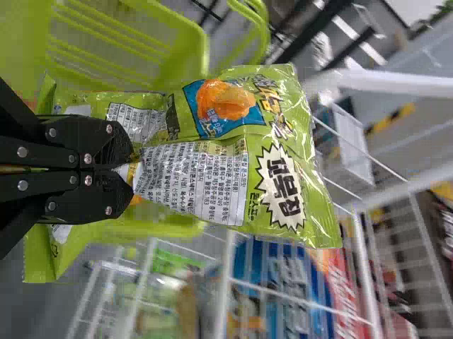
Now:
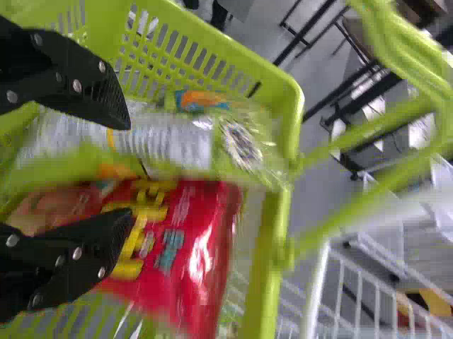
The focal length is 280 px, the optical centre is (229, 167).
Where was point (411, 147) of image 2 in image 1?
[322, 106]
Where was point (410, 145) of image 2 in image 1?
[321, 104]
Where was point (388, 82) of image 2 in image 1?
[294, 49]
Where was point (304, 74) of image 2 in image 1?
[220, 48]
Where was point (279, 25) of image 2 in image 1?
[189, 0]
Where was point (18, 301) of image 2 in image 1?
on the gripper
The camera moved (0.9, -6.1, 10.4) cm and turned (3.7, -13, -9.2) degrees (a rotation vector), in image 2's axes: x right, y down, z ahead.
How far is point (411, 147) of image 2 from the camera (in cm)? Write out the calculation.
In image 1: (322, 106)
Lens distortion: small
Without the rotation = (322, 106) rotated by (-3.7, 13, 9.2) degrees = (406, 141)
Disparity in y = 141 - 147 = -6 px, too small to triangulate
Depth ≈ 246.7 cm
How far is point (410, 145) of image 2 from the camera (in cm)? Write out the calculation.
In image 1: (321, 104)
Lens distortion: small
Without the rotation = (321, 104) rotated by (-3.7, 13, 9.2) degrees = (405, 139)
Disparity in y = 139 - 145 = -6 px, too small to triangulate
Depth ≈ 248.5 cm
